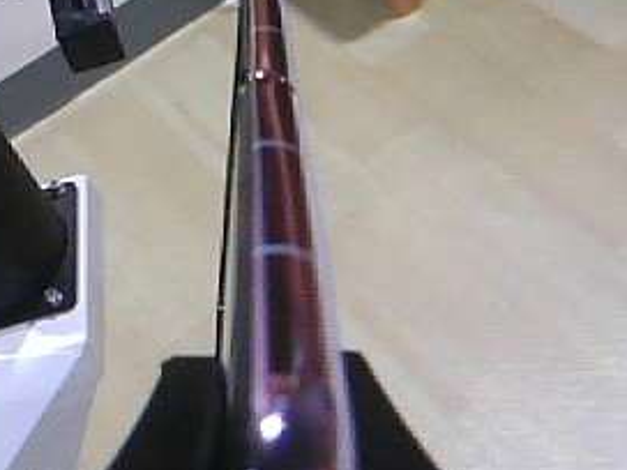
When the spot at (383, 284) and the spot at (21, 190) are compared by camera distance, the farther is the spot at (383, 284).
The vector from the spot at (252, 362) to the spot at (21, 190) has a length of 0.4 metres.
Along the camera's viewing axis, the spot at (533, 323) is 1.4 metres out.
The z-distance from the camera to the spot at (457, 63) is 1.6 metres.
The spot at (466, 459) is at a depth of 1.3 metres.
